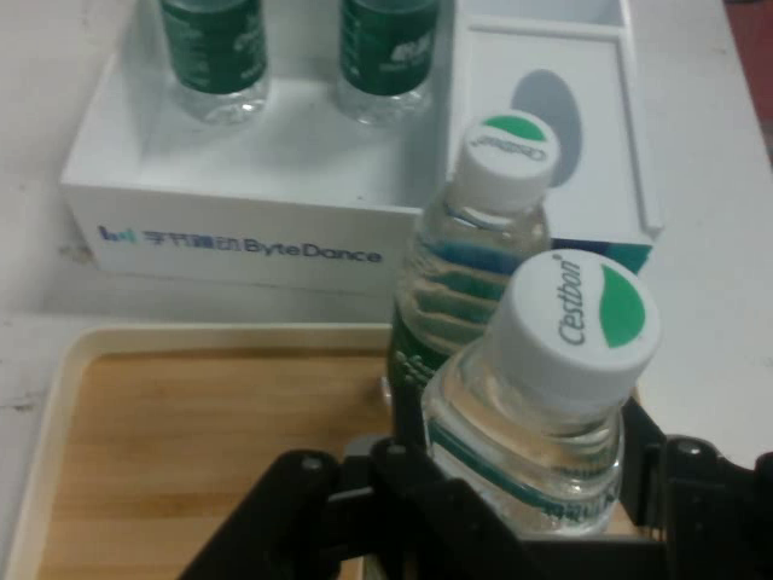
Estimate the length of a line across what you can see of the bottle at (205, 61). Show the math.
True size ≈ 5.7 cm
Opposite edges: (172, 64), (266, 56)
Apparent size = √((266 − 172)² + (64 − 56)²) = 94 px
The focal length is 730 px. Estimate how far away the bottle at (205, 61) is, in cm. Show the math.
Distance = focal length × true size ÷ apparent size = 730 × 5.7 ÷ 94 = 44.3 cm
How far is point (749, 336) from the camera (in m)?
0.43
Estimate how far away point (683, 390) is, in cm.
40.7
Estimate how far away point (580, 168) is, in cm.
38.8
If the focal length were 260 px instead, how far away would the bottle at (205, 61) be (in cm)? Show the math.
Distance = focal length × true size ÷ apparent size = 260 × 5.7 ÷ 94 = 15.8 cm
